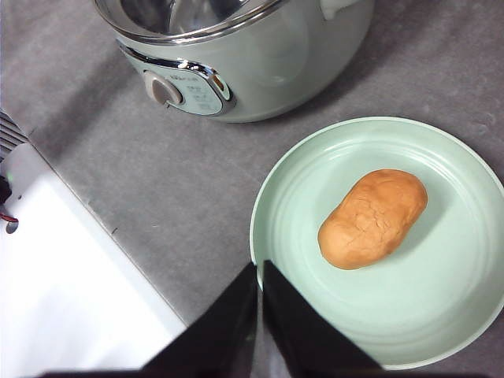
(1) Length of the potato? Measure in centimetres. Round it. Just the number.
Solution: 9
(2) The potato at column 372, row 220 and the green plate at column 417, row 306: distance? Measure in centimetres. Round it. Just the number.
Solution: 8
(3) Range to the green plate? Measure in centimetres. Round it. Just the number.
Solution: 27
